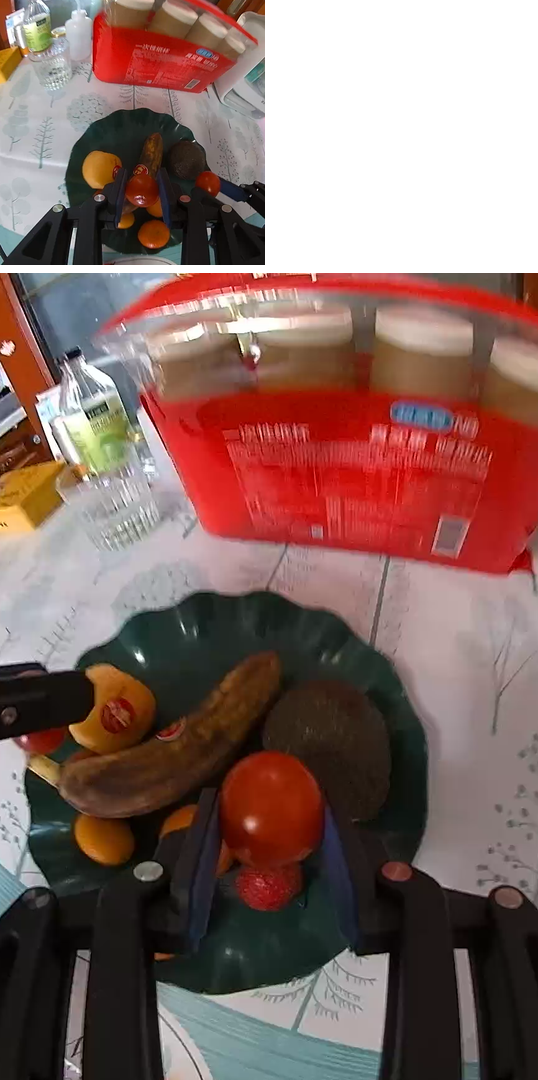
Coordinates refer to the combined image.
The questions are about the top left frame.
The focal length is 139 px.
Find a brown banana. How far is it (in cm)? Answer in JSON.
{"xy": [152, 151], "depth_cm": 20.4}
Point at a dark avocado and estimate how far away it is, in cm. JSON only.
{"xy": [186, 162], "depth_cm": 19.1}
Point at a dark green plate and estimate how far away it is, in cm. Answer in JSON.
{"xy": [127, 124], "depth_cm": 23.3}
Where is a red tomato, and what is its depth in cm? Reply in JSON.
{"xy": [141, 191], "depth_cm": 10.5}
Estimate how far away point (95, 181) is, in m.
0.162
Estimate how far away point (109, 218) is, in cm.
6.5
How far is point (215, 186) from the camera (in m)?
0.137
